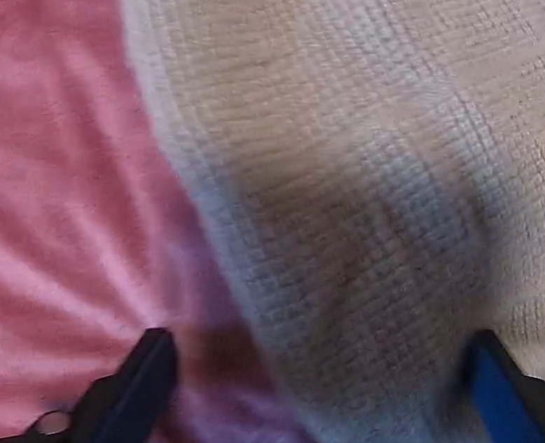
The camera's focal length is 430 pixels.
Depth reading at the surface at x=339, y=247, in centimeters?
9.8 cm
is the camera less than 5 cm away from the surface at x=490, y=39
no
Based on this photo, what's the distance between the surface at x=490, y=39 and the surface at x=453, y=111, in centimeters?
2.6 cm
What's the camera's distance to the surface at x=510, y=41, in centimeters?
9.9 cm
